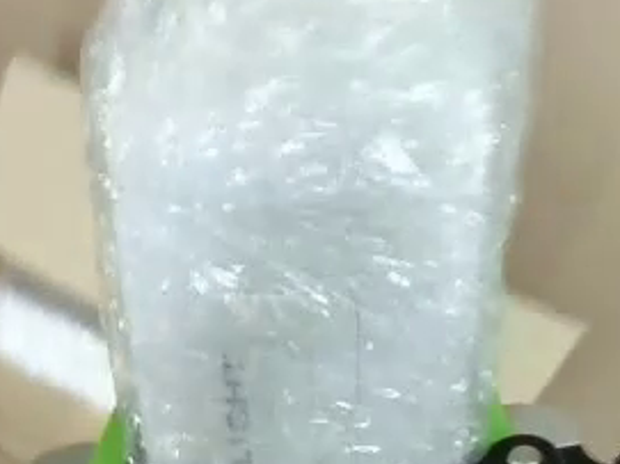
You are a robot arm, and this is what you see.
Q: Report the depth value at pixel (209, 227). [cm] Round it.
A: ~10 centimetres
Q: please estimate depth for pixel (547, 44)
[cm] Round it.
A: ~49 centimetres
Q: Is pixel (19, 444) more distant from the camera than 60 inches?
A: nope
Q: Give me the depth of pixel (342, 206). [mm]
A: ~96 millimetres
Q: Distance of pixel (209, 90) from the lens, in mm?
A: ~93 millimetres
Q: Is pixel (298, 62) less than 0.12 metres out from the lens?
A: yep
